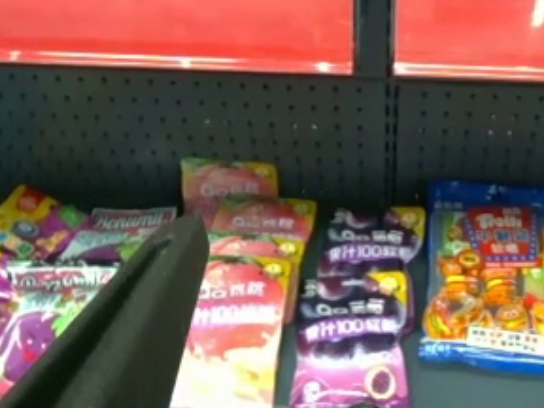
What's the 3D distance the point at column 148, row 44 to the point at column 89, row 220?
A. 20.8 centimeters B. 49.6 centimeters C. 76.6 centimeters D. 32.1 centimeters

B

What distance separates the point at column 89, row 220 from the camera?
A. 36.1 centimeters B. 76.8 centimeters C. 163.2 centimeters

B

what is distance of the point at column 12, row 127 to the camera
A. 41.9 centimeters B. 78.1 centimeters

B

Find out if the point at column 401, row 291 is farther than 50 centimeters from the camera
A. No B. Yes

B

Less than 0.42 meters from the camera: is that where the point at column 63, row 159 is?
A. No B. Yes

A

